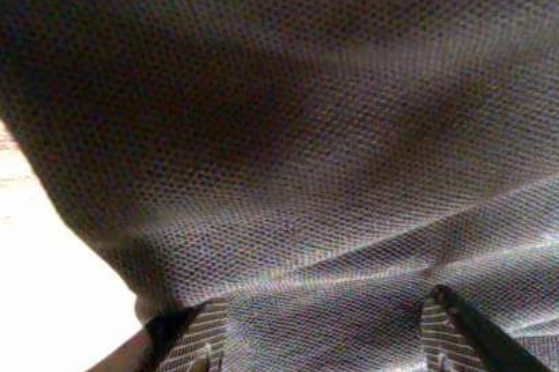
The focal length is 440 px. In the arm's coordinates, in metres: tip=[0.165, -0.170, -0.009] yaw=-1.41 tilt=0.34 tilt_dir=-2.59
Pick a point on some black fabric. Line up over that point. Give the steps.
Black fabric: at (348, 103)
Spot straight below the gripper: (323, 301)
Offset right in the picture ≈ 0.004 m
Offset up in the picture ≈ 0.051 m
Picture right, in the arm's axes = (cos(yaw), sin(yaw)) = (cos(-1.41), sin(-1.41)) = (0.160, -0.987)
Picture up, in the arm's axes = (-sin(yaw), cos(yaw)) = (0.987, 0.160)
Move = offset right × picture right + offset up × picture up = 0.004 × (0.160, -0.987) + 0.051 × (0.987, 0.160) = (0.051, 0.004) m
Target = tip + move = (0.165, -0.170) + (0.051, 0.004) = (0.216, -0.166) m
Distance to move = √(0.051² + 0.004²) = 0.051 m
Lined up before moving (within 0.02 m)? 0.051 ≥ 0.02, so no
